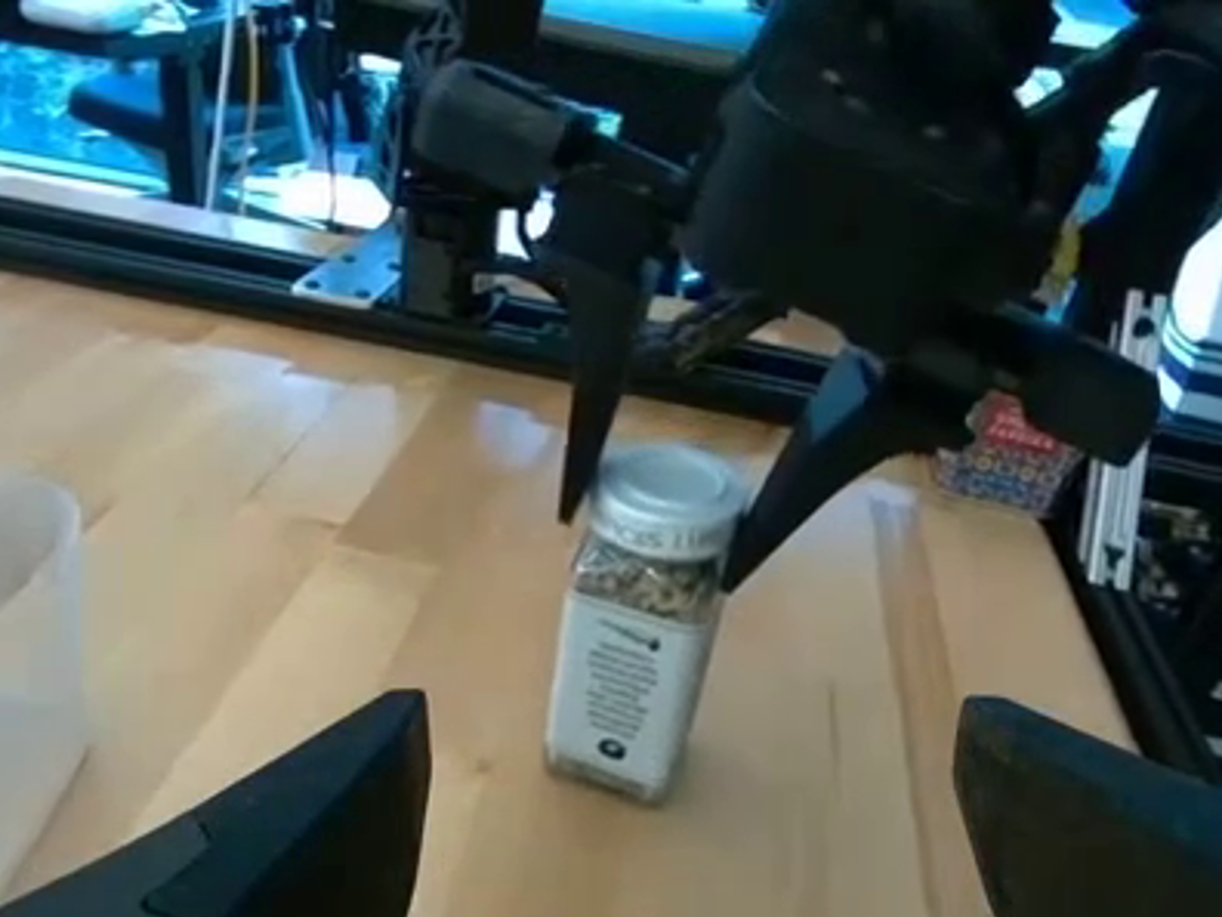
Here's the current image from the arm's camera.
the white-capped spice jar near (x=640, y=615) width across	4 centimeters
the cap near (x=668, y=483) grip opening	4 centimeters
the white-capped spice jar near (x=640, y=615) / the cap near (x=668, y=483) distance	4 centimeters
